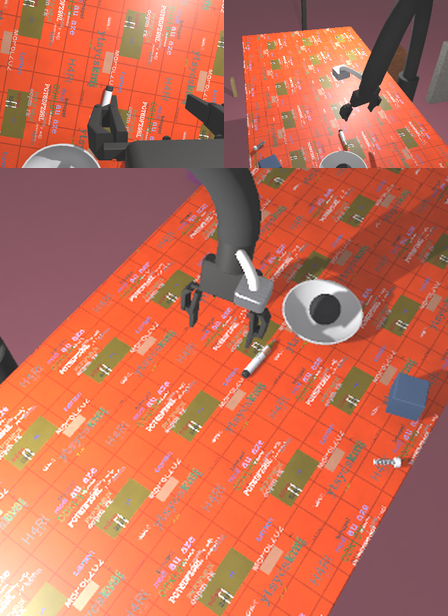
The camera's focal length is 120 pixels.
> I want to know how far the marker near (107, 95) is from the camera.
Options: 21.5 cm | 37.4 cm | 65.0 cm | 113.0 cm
21.5 cm
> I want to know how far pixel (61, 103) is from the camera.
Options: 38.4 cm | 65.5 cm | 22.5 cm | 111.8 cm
22.5 cm
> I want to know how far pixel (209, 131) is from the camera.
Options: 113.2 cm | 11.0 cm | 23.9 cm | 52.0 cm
23.9 cm
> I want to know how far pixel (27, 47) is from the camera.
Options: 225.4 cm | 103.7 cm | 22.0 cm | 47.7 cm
22.0 cm
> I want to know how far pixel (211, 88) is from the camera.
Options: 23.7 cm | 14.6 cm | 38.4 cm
23.7 cm
